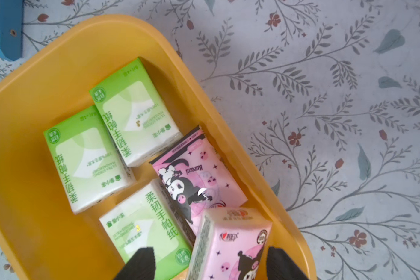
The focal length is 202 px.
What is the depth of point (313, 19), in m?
0.205
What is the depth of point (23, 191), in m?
0.164
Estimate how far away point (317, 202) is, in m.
0.194
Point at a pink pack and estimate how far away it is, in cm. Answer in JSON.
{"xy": [223, 263], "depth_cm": 13.6}
